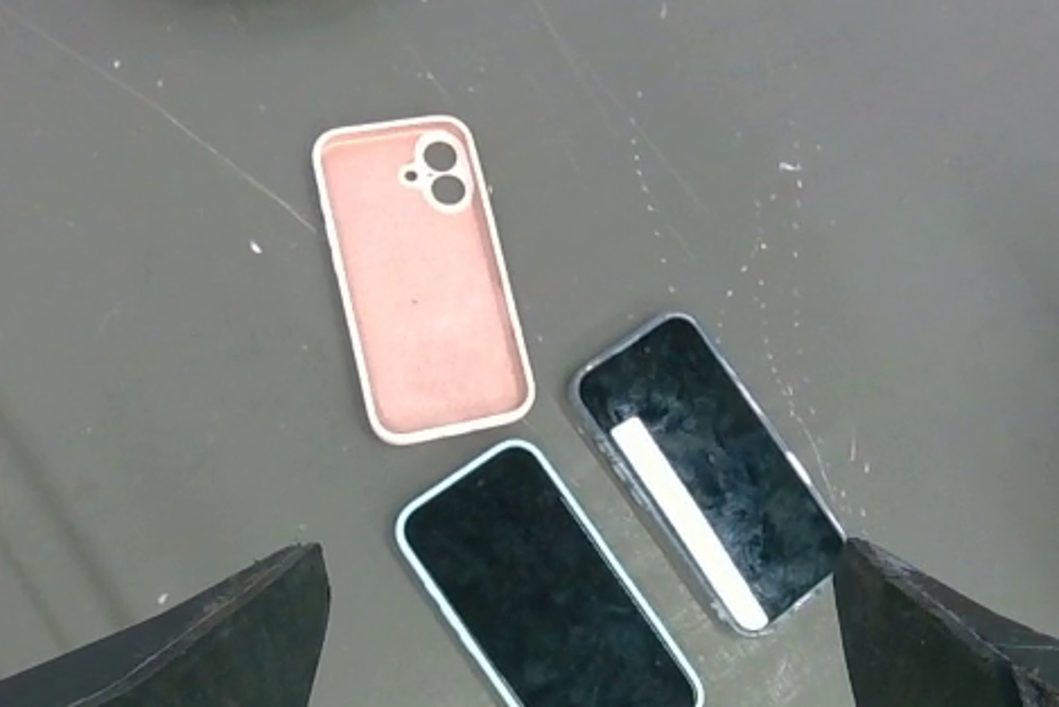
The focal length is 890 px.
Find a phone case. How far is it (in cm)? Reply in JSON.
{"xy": [432, 588], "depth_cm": 38.2}
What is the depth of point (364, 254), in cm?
40.9
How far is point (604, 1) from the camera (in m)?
0.462
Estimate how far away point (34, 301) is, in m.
0.377
